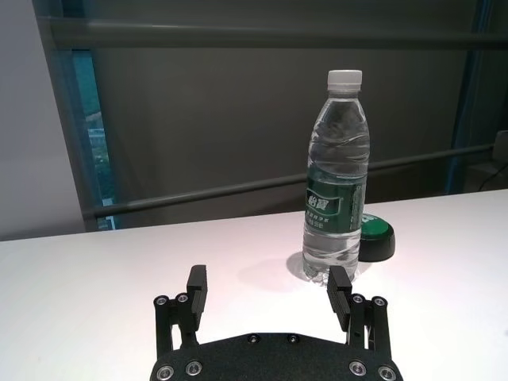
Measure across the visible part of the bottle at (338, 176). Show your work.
Physical span ≈ 5.5 cm
Opposite edges: (307, 174), (366, 179)
Apparent span = √((366 - 307)² + (179 - 174)²) = 59 px
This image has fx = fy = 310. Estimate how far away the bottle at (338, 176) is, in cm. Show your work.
Depth = focal length × physical span / apparent span = 310 × 5.5 / 59 = 28.9 cm
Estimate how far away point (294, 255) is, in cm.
41.0
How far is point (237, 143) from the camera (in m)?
0.946
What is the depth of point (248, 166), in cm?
98.4
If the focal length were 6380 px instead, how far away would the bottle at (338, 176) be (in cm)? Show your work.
Depth = focal length × physical span / apparent span = 6380 × 5.5 / 59 = 594.7 cm
